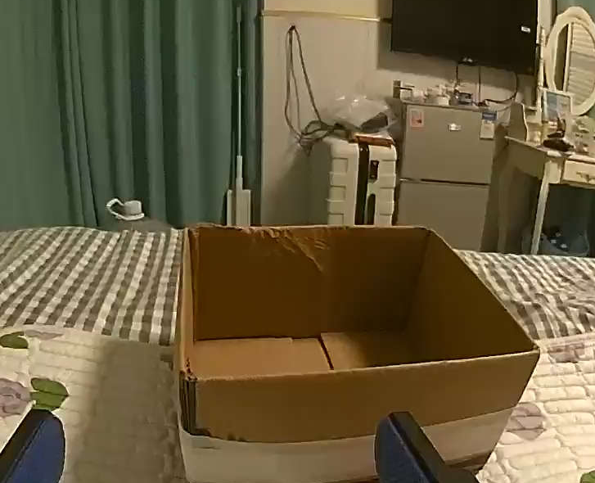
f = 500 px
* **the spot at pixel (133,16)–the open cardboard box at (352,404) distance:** 2.23 m.
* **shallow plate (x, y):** No shallow plate visible.
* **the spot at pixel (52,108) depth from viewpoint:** 2.01 m.
